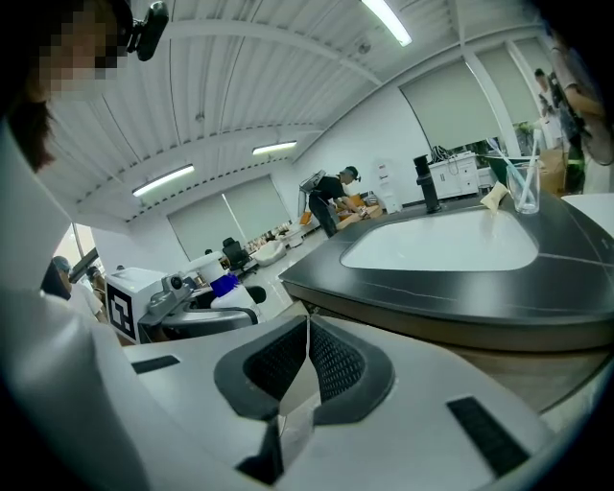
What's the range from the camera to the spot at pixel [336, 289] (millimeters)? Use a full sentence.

The distance from the camera to the spot at pixel [336, 289] is 279 mm.

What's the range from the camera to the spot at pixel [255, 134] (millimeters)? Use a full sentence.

The distance from the camera to the spot at pixel [255, 134] is 2381 mm.

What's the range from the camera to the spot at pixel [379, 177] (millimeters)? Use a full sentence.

The distance from the camera to the spot at pixel [379, 177] is 2968 mm.

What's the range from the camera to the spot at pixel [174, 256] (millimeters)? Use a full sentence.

The distance from the camera to the spot at pixel [174, 256] is 3107 mm.

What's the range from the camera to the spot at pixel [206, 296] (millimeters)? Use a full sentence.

The distance from the camera to the spot at pixel [206, 296] is 167 mm.

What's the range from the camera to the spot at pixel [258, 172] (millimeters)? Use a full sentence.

The distance from the camera to the spot at pixel [258, 172] is 4316 mm.

